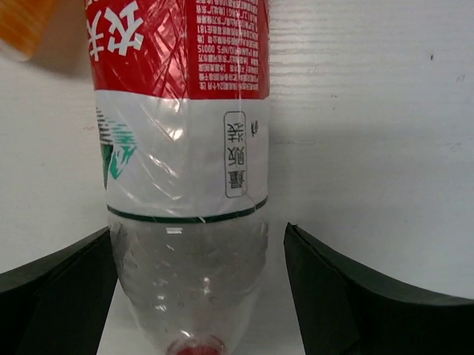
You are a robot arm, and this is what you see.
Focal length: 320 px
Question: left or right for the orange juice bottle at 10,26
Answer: left

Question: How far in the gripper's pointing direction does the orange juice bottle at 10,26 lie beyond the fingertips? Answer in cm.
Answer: 2.0

